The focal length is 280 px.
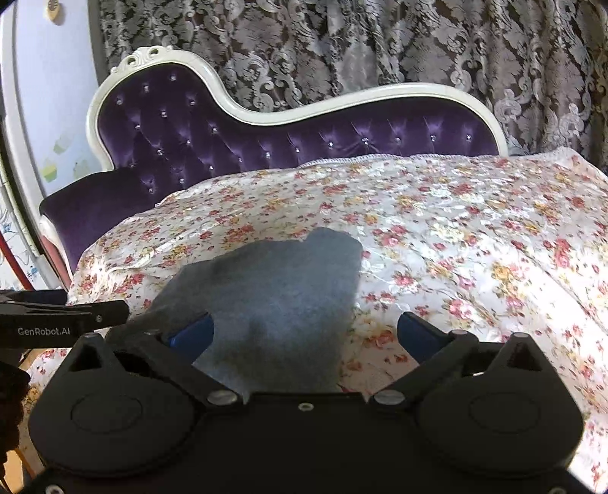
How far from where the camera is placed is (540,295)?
24.6cm

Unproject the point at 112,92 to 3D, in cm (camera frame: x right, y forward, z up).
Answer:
(-65.5, 67.4, 52.6)

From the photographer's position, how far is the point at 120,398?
48mm

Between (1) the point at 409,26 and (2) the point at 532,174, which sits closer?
(2) the point at 532,174

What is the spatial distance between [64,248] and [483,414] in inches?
34.39

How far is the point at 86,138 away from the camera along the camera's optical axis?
0.730m

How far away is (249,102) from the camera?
2.605 feet

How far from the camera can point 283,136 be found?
0.783m

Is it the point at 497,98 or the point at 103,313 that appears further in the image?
the point at 497,98

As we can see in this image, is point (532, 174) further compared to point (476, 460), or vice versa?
point (532, 174)

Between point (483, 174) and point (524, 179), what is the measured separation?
95mm

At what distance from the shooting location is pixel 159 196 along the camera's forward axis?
2.725 ft

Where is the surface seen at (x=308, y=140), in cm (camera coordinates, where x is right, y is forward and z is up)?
(0.4, 76.1, 30.7)

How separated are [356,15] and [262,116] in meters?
0.419

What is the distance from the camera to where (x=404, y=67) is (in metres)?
0.647

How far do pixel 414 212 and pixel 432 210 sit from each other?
1.15 inches

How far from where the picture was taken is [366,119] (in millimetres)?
688

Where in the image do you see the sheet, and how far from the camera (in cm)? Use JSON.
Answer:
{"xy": [475, 243], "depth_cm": 32.3}
